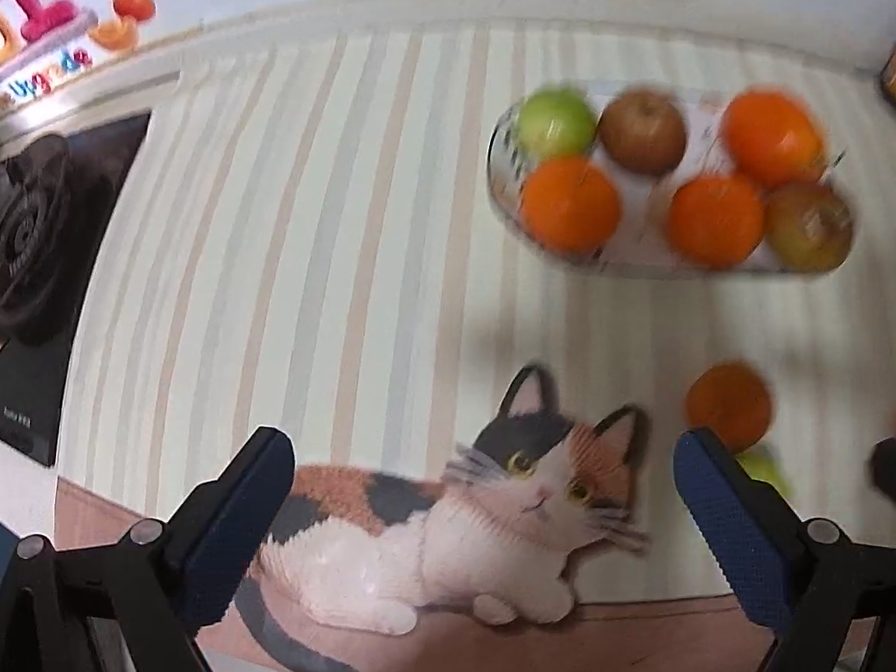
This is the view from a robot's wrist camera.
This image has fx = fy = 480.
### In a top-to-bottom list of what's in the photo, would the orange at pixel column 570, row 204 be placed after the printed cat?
No.

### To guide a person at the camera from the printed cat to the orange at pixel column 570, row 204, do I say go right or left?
Right.

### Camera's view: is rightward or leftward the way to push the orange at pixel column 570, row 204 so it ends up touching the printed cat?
Leftward.

